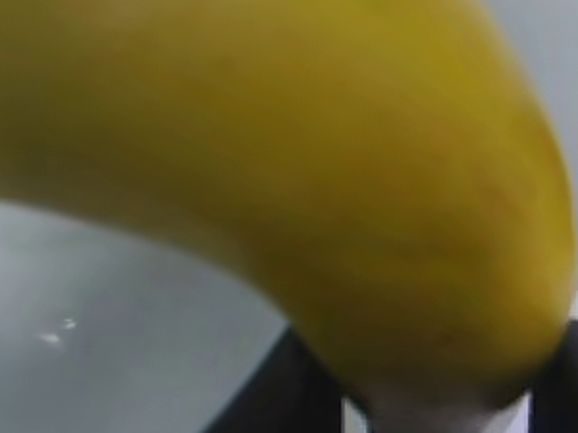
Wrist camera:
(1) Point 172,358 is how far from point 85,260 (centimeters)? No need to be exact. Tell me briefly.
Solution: In the real scene, point 85,260 and point 172,358 are separated by 3 cm, point to point.
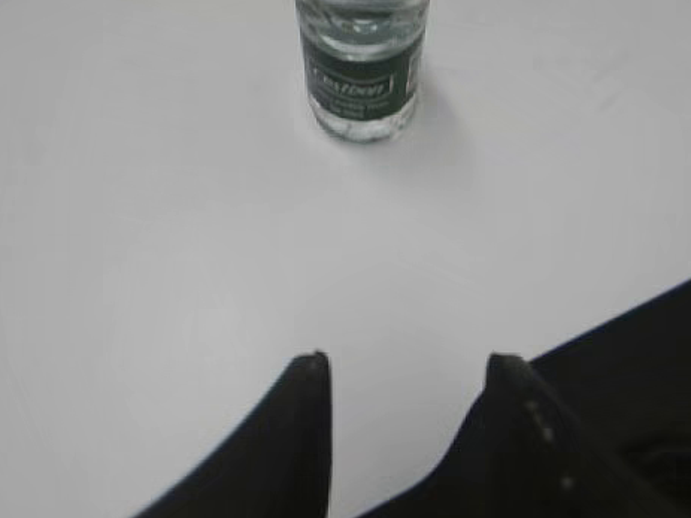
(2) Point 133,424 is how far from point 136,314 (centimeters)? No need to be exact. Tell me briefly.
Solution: In the real scene, point 136,314 and point 133,424 are separated by 5 cm, point to point.
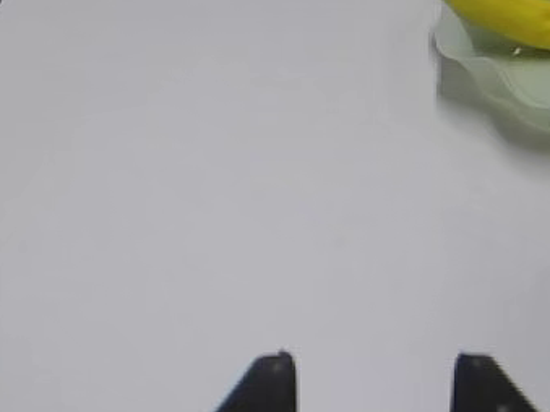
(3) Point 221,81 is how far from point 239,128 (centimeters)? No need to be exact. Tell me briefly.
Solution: In the real scene, point 239,128 and point 221,81 are separated by 5 cm, point to point.
